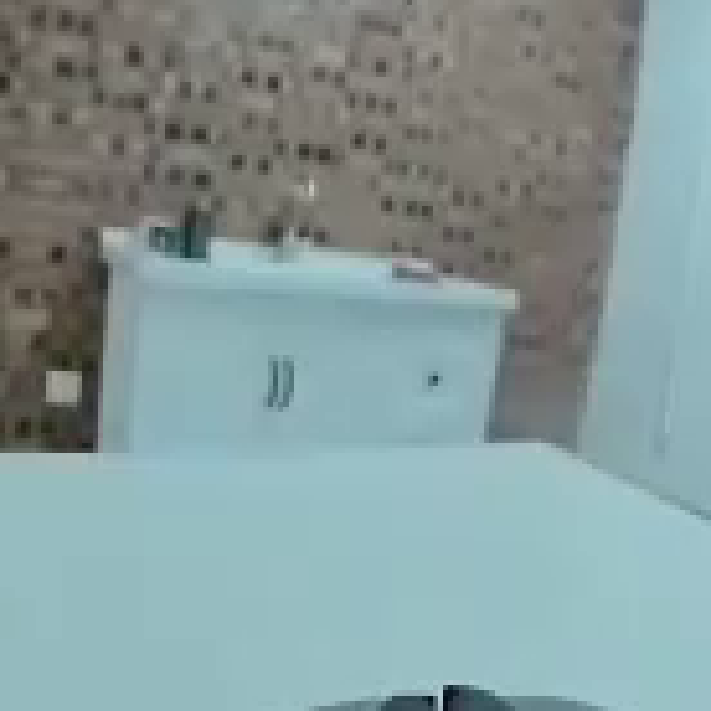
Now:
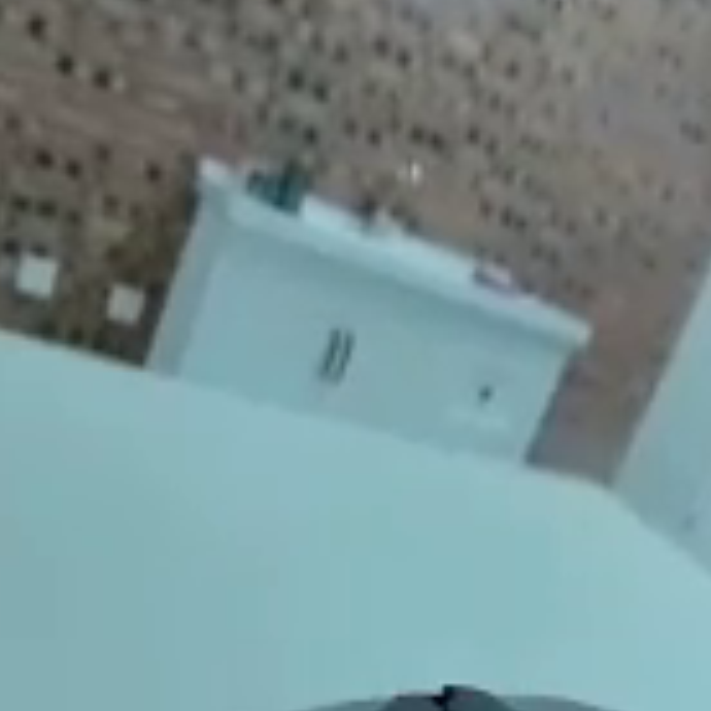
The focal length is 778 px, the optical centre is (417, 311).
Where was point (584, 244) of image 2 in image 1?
[492, 215]
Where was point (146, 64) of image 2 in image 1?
[23, 152]
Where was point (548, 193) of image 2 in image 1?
[446, 178]
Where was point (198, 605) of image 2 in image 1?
[180, 664]
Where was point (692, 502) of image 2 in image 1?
[658, 425]
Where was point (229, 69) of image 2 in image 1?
[105, 137]
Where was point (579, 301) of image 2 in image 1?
[500, 269]
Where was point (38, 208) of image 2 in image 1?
out of view
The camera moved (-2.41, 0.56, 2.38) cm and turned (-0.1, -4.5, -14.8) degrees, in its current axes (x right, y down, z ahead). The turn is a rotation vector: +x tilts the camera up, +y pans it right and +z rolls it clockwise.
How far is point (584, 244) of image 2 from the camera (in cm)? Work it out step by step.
Same point in image 1: (492, 215)
Lens distortion: small
Corrected for the turn = (492, 215) rotated by (0.1, 4.5, 14.8) degrees = (576, 243)
Disparity in x = 576 − 584 = -8 px, too small to triangulate
Depth by eye ≈ 249.9 cm
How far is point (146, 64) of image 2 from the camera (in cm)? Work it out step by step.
Same point in image 1: (23, 152)
Lens distortion: too large to triangulate
Depth by eye ≈ 184.7 cm
